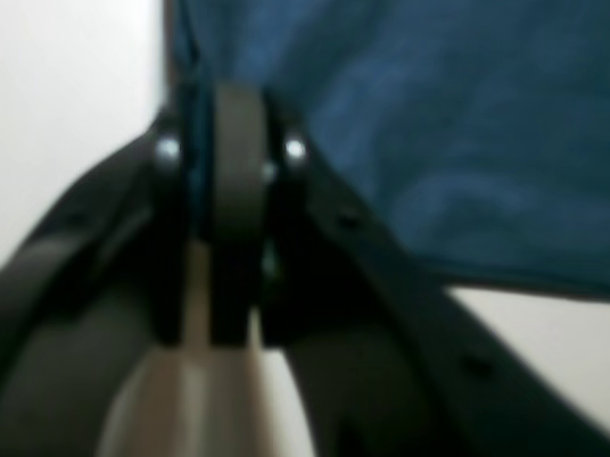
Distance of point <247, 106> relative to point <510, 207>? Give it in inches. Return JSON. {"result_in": 3.1}
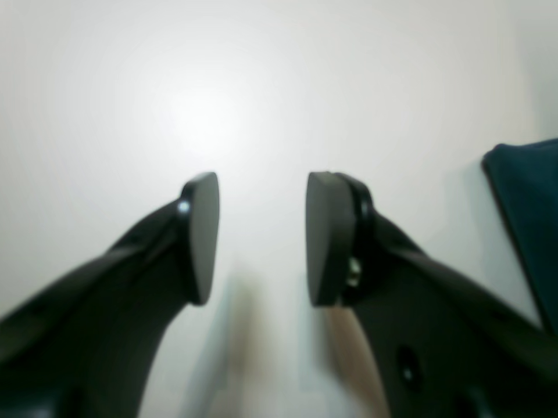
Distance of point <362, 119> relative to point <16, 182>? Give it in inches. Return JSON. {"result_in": 7.6}
